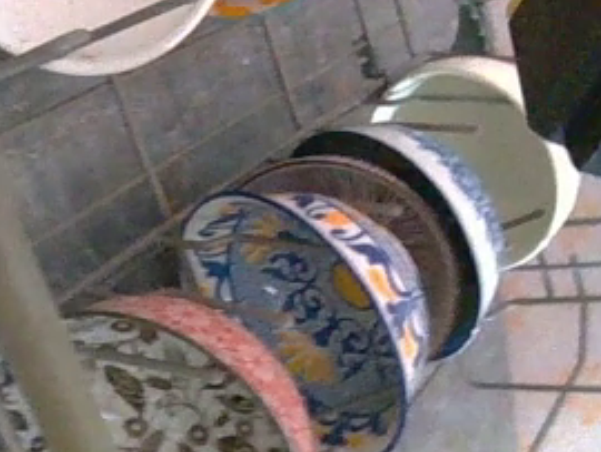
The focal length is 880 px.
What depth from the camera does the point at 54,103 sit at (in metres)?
0.362

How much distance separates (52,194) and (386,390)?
15.7cm

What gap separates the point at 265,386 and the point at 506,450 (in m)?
0.467

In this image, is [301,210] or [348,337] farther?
[348,337]

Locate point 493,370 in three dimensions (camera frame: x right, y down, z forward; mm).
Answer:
(146, 111, 682)

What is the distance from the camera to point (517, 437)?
2.316ft

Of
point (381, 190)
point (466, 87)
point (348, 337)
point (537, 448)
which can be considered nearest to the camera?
point (348, 337)

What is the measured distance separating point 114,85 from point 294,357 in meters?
0.145

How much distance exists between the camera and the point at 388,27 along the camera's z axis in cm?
60.1

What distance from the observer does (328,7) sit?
0.544 metres

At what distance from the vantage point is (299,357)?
1.165ft

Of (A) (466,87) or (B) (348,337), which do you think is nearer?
(B) (348,337)

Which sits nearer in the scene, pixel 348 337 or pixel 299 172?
pixel 348 337

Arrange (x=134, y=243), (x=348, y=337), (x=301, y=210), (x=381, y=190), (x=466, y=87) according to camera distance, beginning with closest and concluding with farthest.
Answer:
(x=301, y=210)
(x=348, y=337)
(x=381, y=190)
(x=134, y=243)
(x=466, y=87)

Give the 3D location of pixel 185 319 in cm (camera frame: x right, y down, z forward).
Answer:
(-3.7, 3.0, 28.0)

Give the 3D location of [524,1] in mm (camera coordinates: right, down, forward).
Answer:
(51, -52, 209)

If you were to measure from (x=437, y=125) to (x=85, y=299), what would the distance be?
22.1 cm

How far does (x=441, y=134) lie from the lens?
1.613ft

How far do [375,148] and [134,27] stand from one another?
0.119 m

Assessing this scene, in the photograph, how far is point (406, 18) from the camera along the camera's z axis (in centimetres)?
62.2

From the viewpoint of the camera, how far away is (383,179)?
36.2 cm

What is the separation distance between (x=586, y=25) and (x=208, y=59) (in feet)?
0.927

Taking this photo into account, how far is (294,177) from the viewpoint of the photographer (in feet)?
1.217
